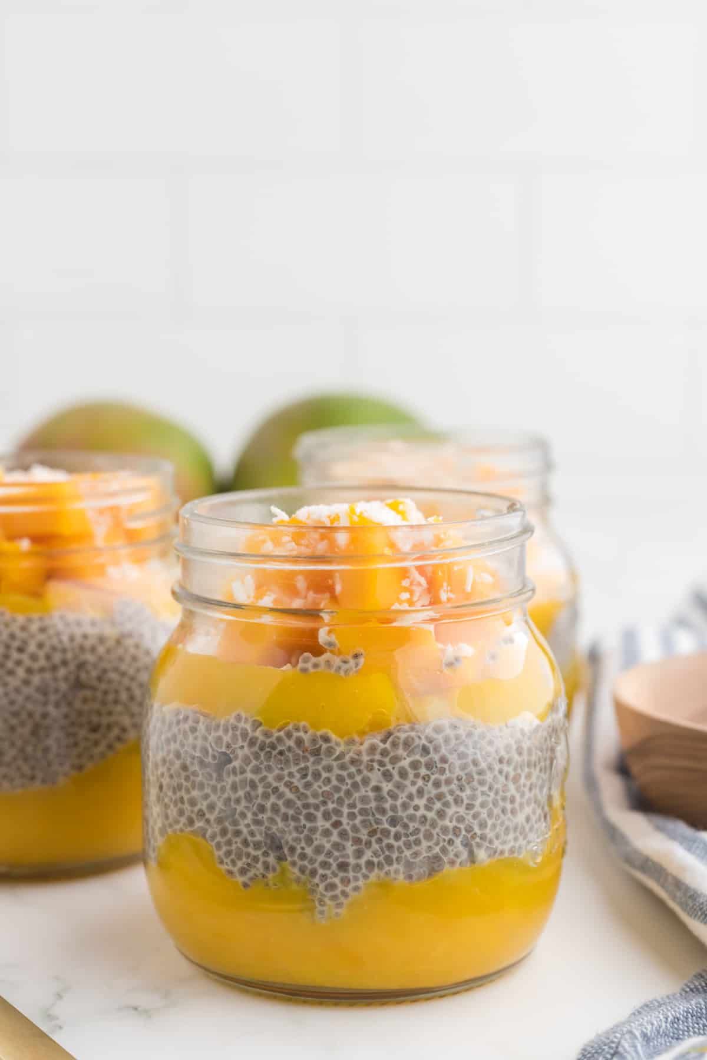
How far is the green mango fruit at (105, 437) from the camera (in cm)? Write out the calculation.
Endpoints: (36, 424), (215, 483)
Actual size: about 6.6 cm
Apparent size = sqrt((215 - 36)^2 + (483 - 424)^2) = 188 px
Focal length: about 3130 px
Distance from the camera = focal length * actual size / apparent size = 3130 * 6.6 / 188 = 109.9 cm
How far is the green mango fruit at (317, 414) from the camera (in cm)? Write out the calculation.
Endpoints: (230, 488), (402, 408)
Actual size: about 6.7 cm
Apparent size = sqrt((402 - 230)^2 + (488 - 408)^2) = 190 px
Distance from the camera = focal length * actual size / apparent size = 3130 * 6.7 / 190 = 110.4 cm
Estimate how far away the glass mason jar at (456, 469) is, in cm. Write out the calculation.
Endpoints: (298, 440), (581, 677)
Actual size: about 11.3 cm
Apparent size = sqrt((581 - 298)^2 + (677 - 440)^2) = 369 px
Distance from the camera = focal length * actual size / apparent size = 3130 * 11.3 / 369 = 95.9 cm
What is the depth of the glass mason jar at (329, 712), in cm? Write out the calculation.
Endpoints: (355, 489), (355, 999)
Actual size: about 13.2 cm
Apparent size = 999 - 489 = 510 px
Distance from the camera = focal length * actual size / apparent size = 3130 * 13.2 / 510 = 81.0 cm
